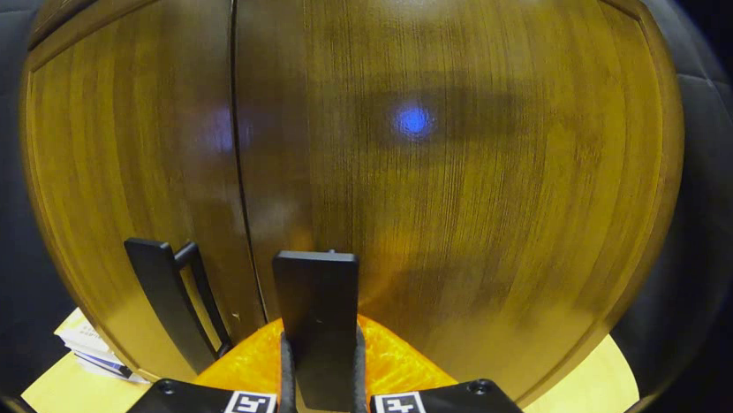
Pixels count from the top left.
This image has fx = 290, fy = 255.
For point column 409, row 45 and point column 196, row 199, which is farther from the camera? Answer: point column 196, row 199
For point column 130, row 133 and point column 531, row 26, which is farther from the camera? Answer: point column 130, row 133
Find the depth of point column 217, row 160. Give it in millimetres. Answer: about 110 mm
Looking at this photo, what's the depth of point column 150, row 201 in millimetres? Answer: about 116 mm
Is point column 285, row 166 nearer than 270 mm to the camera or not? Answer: yes
